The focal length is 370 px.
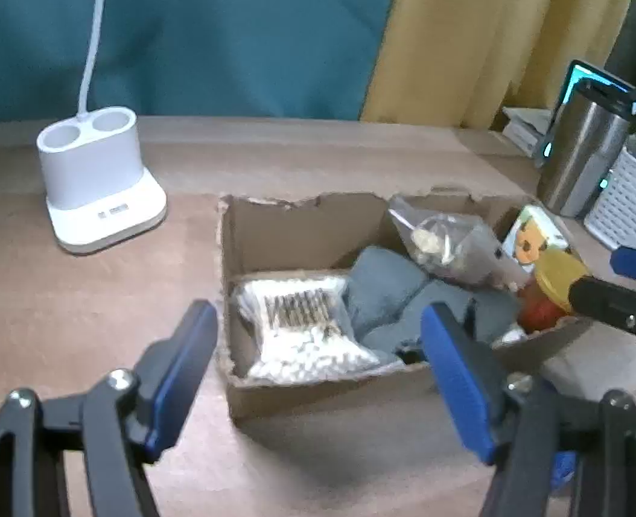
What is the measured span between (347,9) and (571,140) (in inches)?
11.81

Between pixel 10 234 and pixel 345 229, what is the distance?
290 mm

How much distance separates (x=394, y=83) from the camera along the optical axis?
442mm

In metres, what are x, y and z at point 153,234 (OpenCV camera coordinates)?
(-0.133, -0.017, 0.281)

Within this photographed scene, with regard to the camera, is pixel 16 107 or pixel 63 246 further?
pixel 16 107

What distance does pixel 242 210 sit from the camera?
226mm

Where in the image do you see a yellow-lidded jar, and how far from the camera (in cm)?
(557, 274), 21.6 cm

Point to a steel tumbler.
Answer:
(581,155)

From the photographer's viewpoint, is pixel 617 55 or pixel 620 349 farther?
pixel 617 55

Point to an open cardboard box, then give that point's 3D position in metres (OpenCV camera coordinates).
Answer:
(318, 390), at (0.000, 0.059, 0.160)

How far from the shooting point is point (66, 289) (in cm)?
22.7

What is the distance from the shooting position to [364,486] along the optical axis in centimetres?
17.7

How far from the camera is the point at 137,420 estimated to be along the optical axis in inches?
2.75

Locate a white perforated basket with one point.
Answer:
(633,198)

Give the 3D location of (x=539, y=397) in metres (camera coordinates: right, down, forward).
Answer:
(0.051, 0.034, 0.071)

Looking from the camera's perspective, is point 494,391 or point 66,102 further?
point 66,102

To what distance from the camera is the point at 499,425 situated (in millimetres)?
70

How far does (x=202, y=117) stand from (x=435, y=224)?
33.7 cm

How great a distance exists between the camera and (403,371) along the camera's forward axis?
0.515 ft

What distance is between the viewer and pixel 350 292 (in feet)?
0.78

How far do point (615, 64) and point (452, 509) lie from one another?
998 millimetres

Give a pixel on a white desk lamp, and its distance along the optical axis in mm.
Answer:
(102, 192), 274 mm

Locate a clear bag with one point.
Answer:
(445, 241)
